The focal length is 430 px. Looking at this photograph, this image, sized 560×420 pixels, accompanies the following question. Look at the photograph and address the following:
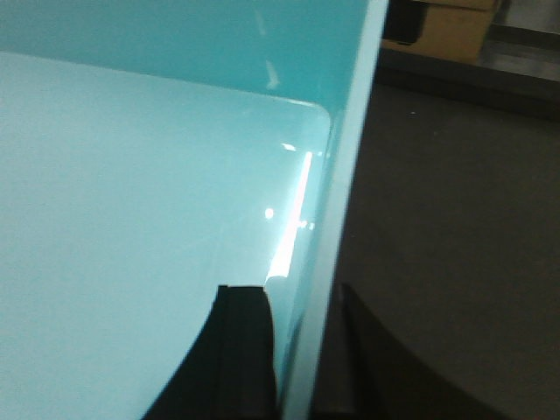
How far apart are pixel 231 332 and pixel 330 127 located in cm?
13.8

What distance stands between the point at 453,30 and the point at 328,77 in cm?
59.9

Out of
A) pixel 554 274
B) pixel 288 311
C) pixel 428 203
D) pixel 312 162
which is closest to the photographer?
pixel 288 311

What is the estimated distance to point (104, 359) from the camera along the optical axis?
180mm

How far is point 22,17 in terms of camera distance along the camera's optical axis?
20.4cm

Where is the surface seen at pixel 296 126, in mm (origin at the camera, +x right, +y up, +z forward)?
(8, 34, 213)

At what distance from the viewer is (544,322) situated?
0.518m

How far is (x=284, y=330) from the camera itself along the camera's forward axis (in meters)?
0.154

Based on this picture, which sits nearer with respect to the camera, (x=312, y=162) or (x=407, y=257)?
(x=312, y=162)

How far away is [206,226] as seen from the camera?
197 millimetres

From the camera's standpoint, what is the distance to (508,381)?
470 millimetres

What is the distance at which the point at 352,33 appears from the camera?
0.150m

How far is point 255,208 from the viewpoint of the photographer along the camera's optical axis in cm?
20.0

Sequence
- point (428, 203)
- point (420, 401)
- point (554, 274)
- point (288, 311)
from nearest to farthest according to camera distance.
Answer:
point (420, 401) < point (288, 311) < point (554, 274) < point (428, 203)

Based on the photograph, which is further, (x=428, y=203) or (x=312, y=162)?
(x=428, y=203)

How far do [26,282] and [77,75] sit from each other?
103mm

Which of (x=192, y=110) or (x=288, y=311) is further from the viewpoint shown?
(x=192, y=110)

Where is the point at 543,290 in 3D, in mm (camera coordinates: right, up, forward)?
(334, -119, 550)

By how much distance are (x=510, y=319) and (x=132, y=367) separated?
1.602 ft

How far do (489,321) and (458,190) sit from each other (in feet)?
0.748

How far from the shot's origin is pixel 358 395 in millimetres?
79

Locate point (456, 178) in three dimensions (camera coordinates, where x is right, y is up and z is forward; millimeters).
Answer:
(286, 29, 701)

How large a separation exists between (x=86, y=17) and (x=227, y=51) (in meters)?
0.066
